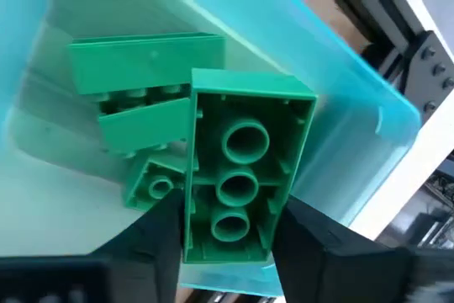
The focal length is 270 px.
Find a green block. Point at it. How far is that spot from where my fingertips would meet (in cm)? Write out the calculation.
Where the fingertips would meet: pixel (225, 198), depth ≈ 10.9 cm
Green block: pixel (123, 62), depth ≈ 11.8 cm
Forward = object depth - fingertip depth = 11.8 - 10.9 = 0.9 cm
Right of the fingertips ≈ -4.3 cm
Down from the fingertips ≈ -5.7 cm
Distance = sqrt(forward^2 + right^2 + down^2) = sqrt(0.9^2 + (-4.3)^2 + (-5.7)^2) = 7.2 cm
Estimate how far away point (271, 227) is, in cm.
8.9
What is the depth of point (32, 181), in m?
0.15
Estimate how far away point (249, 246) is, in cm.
9.6
